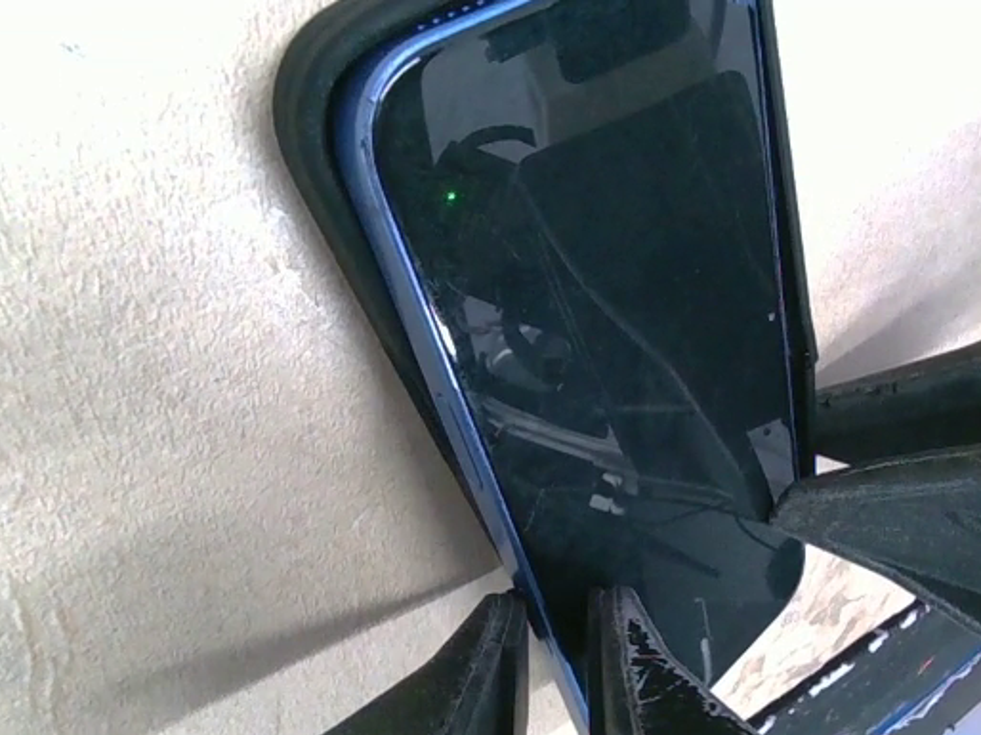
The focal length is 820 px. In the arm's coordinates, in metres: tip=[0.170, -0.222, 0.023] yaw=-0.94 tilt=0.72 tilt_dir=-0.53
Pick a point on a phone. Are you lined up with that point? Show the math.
Phone: pixel (552, 134)
Spot straight below the gripper: (564, 604)
Gap right in the image ≈ 0.004 m
Gap up in the image ≈ 0.079 m
Image right, in the arm's axes = (cos(yaw), sin(yaw)) = (cos(-0.94), sin(-0.94)) = (0.590, -0.808)
Image up, in the arm's axes = (-sin(yaw), cos(yaw)) = (0.808, 0.590)
Move = gap right × image right + gap up × image up = 0.004 × (0.590, -0.808) + 0.079 × (0.808, 0.590) = (0.066, 0.043) m
Goal = tip + move = (0.170, -0.222) + (0.066, 0.043) = (0.236, -0.179) m
Distance to move = √(0.066² + 0.043²) = 0.079 m
Lined up (within 0.02 m)? 0.079 ≥ 0.02, so no
